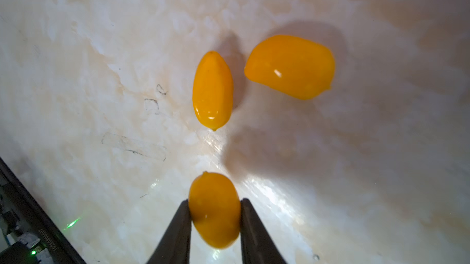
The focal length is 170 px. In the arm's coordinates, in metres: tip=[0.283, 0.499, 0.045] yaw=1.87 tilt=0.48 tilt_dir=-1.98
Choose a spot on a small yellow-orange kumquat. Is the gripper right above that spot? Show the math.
Small yellow-orange kumquat: pixel (214, 210)
Going straight down, the gripper lands at: (213, 208)
Offset right in the picture ~ 0.004 m
Offset up in the picture ~ 0.007 m
Picture right, in the arm's axes = (cos(yaw), sin(yaw)) = (cos(1.87), sin(1.87)) = (-0.295, 0.956)
Picture up, in the arm's axes = (-sin(yaw), cos(yaw)) = (-0.956, -0.295)
Move = offset right * picture right + offset up * picture up = 0.004 * (-0.295, 0.956) + 0.007 * (-0.956, -0.295) = (-0.008, 0.002) m
Target = tip + move = (0.283, 0.499) + (-0.008, 0.002) = (0.275, 0.501) m
Distance to move = sqrt((-0.008)**2 + 0.002**2) = 0.008 m
Lined up (within 0.02 m)? 0.008 < 0.02, so yes
